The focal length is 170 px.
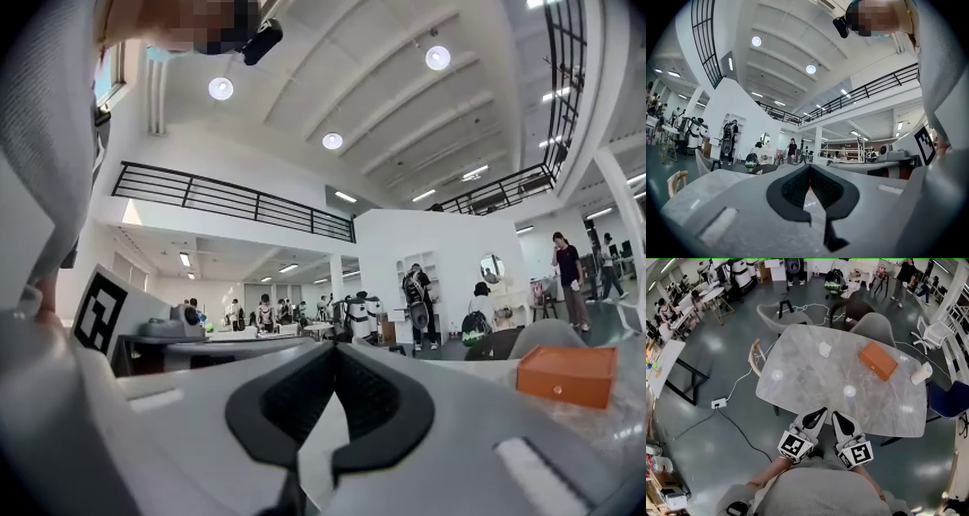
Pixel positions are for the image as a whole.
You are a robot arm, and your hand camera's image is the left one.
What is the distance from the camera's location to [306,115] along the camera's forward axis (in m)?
4.120

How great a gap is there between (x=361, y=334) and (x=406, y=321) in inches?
35.33

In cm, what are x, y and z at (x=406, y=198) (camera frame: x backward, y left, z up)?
(-774.2, -408.8, 297.5)

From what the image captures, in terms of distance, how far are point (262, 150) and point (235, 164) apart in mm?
962

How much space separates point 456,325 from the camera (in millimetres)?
2594

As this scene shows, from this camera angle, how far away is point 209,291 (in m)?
6.148

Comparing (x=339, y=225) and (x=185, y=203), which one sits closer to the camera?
(x=185, y=203)

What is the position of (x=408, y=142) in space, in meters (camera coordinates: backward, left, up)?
(-4.630, -2.731, 3.892)

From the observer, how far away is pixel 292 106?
12.418 ft

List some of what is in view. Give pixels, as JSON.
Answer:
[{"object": "orange box", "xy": [566, 373]}]

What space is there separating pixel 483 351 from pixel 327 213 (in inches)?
178.29

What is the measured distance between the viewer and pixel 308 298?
786.8 cm

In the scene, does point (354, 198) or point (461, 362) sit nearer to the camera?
point (461, 362)

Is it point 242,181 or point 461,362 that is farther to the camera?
point 242,181

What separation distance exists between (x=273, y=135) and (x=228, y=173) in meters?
2.053

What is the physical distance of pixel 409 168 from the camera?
5.900 meters

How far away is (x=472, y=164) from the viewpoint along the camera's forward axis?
16.319 ft

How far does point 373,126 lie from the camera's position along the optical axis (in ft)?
14.676
